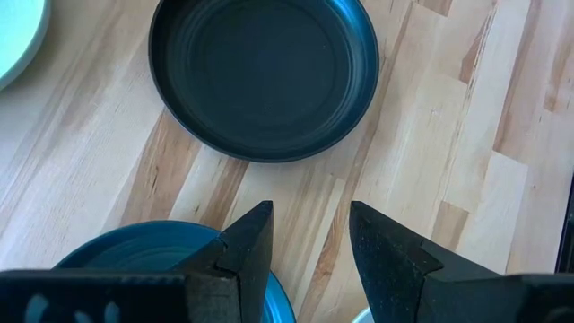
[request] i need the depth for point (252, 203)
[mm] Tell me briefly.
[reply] Point (252, 203) is at a depth of 253 mm.
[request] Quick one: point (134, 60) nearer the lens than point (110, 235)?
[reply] no
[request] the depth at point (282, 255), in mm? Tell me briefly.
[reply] Point (282, 255) sits 250 mm from the camera.
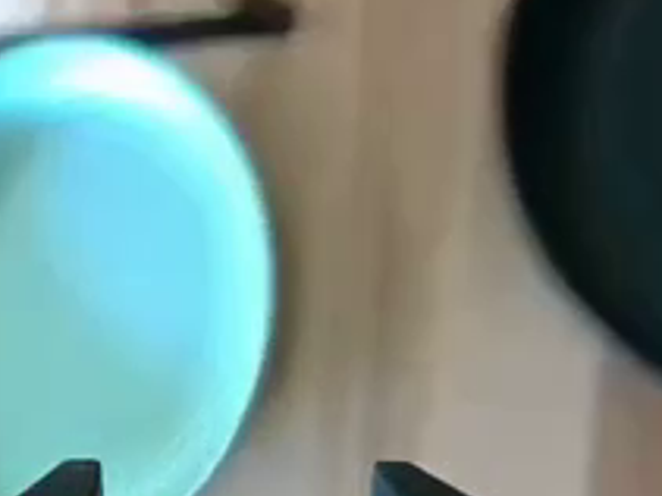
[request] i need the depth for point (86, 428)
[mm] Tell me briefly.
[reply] Point (86, 428) is at a depth of 391 mm.
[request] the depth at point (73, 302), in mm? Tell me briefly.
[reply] Point (73, 302) sits 402 mm from the camera.
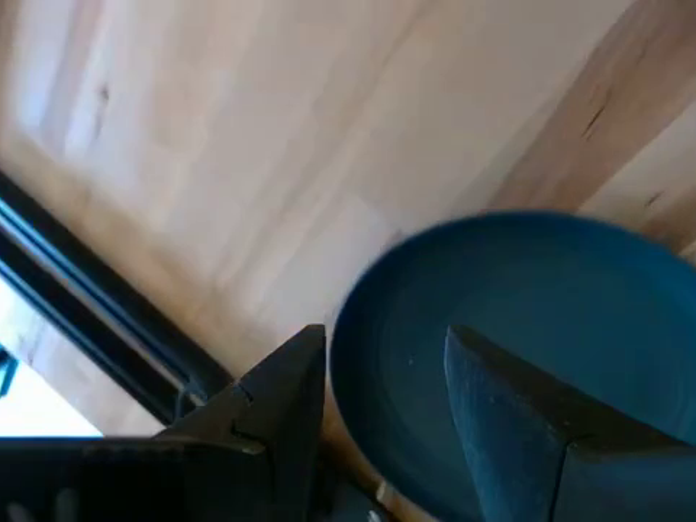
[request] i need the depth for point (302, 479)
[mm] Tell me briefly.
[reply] Point (302, 479) is at a depth of 77 mm.
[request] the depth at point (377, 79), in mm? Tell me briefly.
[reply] Point (377, 79) sits 226 mm from the camera.
